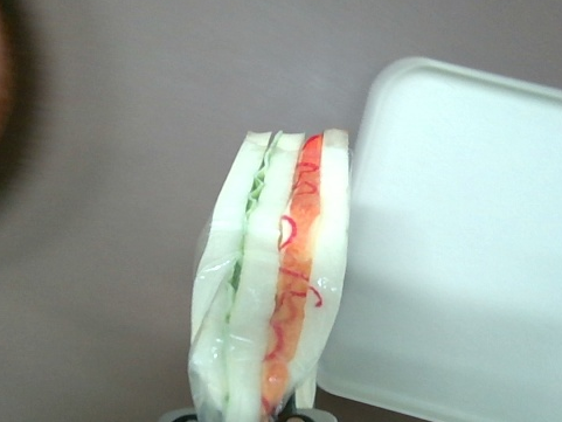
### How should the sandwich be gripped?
Gently, without squashing it

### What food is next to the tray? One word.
Sandwich

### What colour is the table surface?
The table surface is grey.

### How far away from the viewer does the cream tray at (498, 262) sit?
It's 34.3 cm away.

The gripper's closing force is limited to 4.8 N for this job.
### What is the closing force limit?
The closing force limit is 4.8 N.

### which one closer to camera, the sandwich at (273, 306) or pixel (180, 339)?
The sandwich at (273, 306) is closest.

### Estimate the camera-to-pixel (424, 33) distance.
Roughly 33.9 cm from the viewpoint.

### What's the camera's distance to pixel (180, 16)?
About 36.0 cm.

